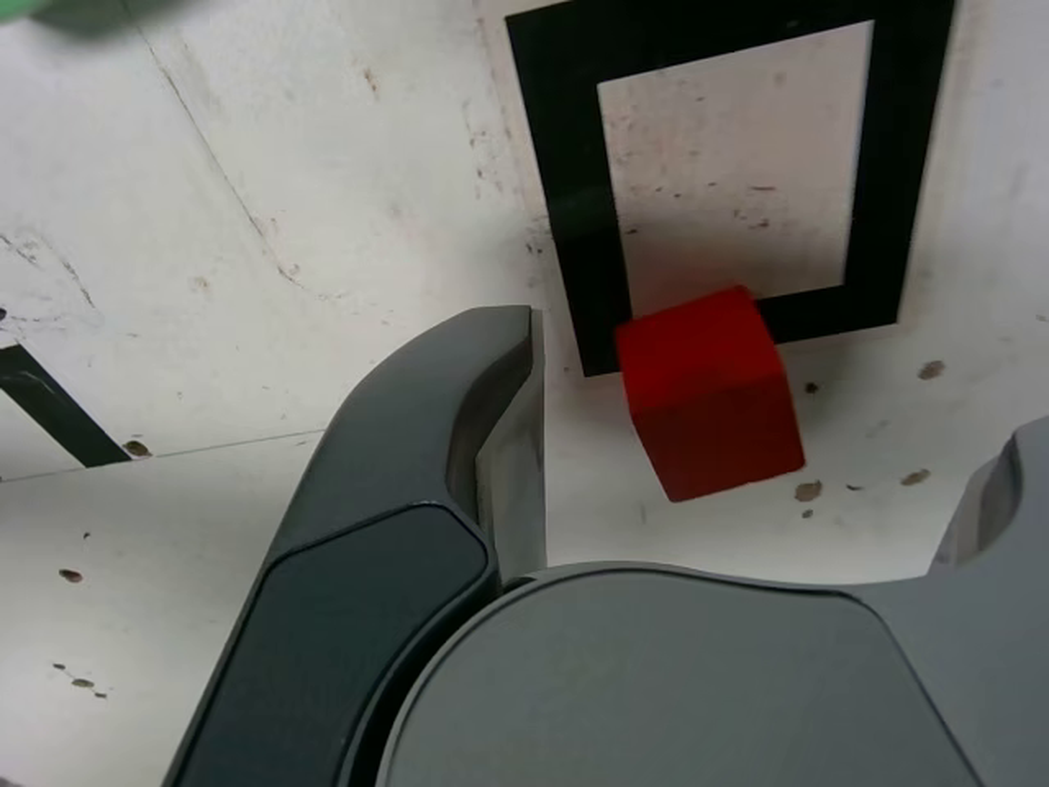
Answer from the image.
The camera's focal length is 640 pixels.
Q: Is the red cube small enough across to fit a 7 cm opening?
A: Yep.
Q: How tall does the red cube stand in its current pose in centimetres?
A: It's 4.1 cm tall.
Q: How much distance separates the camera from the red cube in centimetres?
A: The red cube sits about 16.4 cm away.
